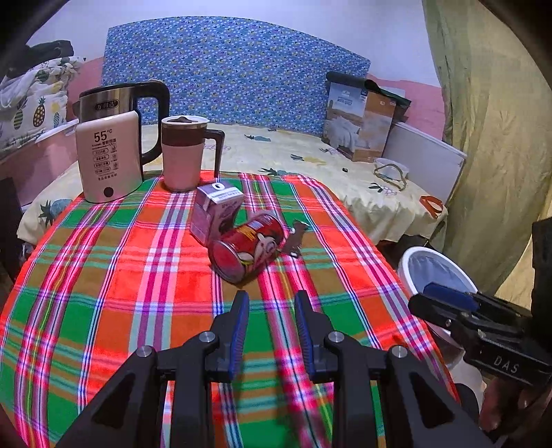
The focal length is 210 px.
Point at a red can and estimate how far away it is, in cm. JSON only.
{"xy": [236, 255], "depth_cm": 20.5}
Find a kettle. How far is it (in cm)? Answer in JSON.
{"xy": [108, 132], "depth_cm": 23.6}
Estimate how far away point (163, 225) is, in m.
0.282
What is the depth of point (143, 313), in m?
0.173
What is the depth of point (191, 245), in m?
0.262
